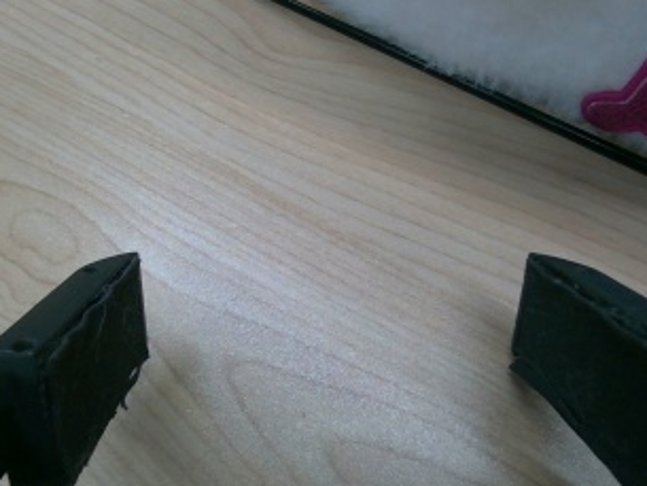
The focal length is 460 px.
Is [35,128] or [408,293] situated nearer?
[408,293]

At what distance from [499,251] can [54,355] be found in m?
0.100

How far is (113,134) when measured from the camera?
0.140 m

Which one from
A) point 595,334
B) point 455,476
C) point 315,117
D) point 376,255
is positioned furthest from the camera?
point 315,117

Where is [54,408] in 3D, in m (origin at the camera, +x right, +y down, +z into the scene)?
(-0.036, 0.022, 0.058)

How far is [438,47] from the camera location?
0.137m

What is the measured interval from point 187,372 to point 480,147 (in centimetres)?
9.9

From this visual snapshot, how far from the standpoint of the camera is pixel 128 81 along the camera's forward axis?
15.1cm

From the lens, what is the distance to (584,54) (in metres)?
0.115

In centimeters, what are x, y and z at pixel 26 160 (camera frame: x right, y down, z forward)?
(-9.2, -2.6, 13.6)

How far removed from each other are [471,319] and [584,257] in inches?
1.30

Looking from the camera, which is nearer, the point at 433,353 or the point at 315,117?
the point at 433,353

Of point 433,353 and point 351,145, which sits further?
point 351,145

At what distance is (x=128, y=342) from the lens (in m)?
0.079

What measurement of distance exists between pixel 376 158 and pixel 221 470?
0.089 metres

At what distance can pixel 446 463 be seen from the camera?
3.72 inches

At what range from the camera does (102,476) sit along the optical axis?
0.306 feet

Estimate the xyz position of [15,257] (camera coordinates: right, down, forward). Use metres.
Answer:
(-0.084, 0.004, 0.119)

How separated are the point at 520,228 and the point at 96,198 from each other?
0.116 metres

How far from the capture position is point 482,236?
12.0cm

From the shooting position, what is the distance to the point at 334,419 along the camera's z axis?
9.9 centimetres

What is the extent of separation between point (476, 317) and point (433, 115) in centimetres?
6.3

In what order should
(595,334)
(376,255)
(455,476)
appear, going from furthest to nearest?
(376,255)
(455,476)
(595,334)
